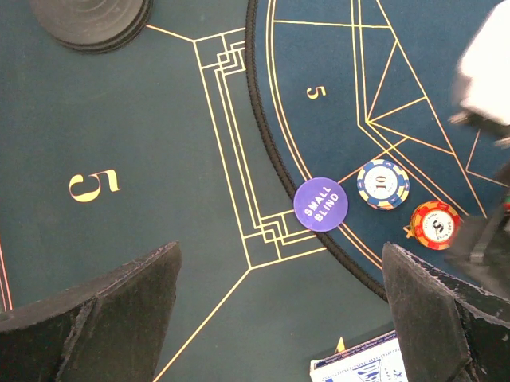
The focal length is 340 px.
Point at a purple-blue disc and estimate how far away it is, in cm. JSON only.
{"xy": [320, 199], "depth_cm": 29.9}
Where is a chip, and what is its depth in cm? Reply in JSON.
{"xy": [382, 177], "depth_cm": 29.2}
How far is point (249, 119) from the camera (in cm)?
31.4
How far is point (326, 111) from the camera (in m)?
0.31
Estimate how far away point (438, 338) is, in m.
0.09
